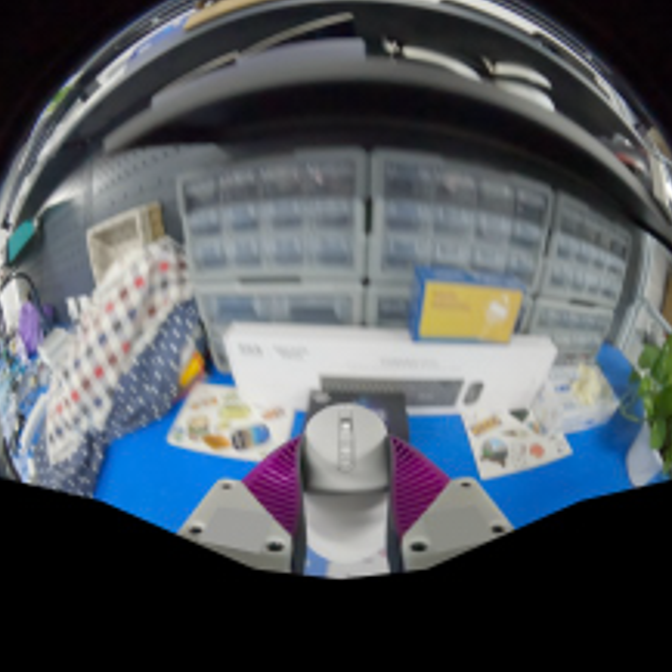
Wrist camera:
The yellow box near (466, 311) sits 12.4 inches from the camera.
Between the pale grey computer mouse near (348, 478) and the white box near (336, 382), the one closer to the camera is the pale grey computer mouse.
The distance between the lens and the checked cloth near (113, 354) is 13.0 inches.
Behind the spot at pixel (397, 558), at a greater camera distance, sits the spot at pixel (255, 382), by 14.0 inches.
The distance from the camera to the spot at pixel (469, 435) is 14.9 inches.
Between the blue mat near (181, 462) and the spot at pixel (348, 416), the one more in the foreground is the spot at pixel (348, 416).
The scene depth at the spot at pixel (481, 435) is 14.7 inches.
The distance between the camera and the spot at pixel (140, 261) comes out to 15.0 inches.
